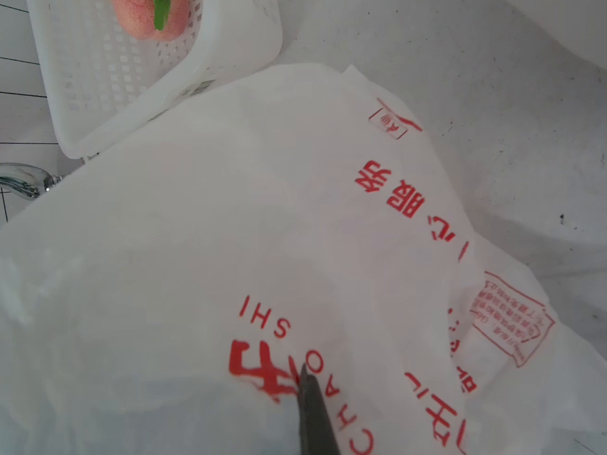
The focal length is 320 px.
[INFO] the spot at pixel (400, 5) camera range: 0.202 m.
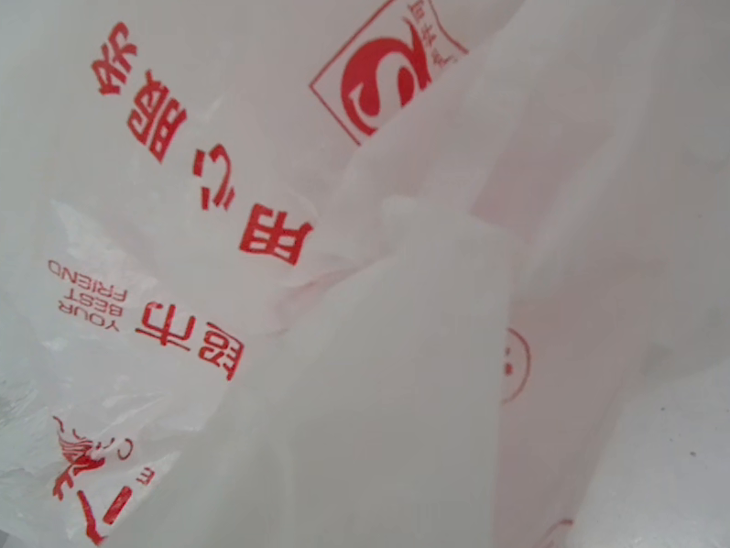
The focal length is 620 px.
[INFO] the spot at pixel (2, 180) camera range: 0.198 m.
